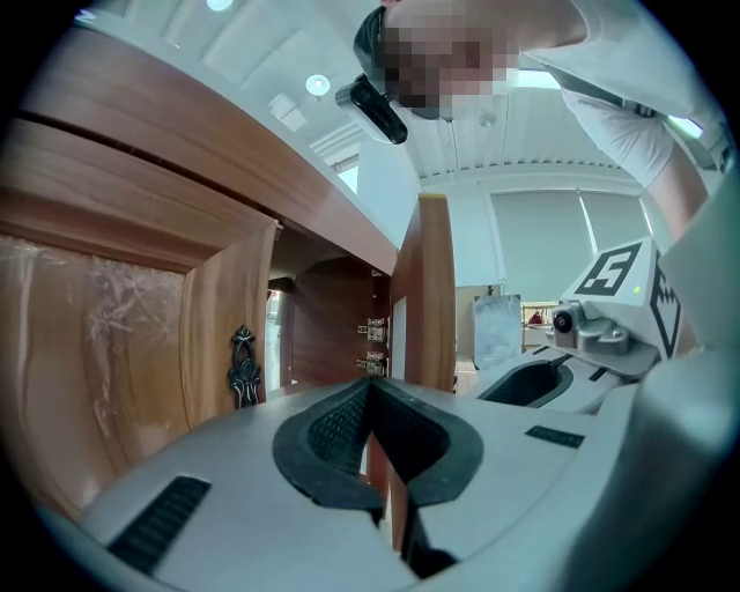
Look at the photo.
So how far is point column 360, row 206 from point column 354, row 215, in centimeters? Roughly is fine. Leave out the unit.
3
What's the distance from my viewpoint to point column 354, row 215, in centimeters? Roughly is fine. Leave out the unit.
26
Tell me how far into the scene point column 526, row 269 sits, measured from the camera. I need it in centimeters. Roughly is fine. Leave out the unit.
229
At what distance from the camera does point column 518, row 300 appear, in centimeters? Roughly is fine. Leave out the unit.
174
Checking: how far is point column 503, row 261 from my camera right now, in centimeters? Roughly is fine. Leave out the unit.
237
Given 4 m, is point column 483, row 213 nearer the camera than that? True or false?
True.
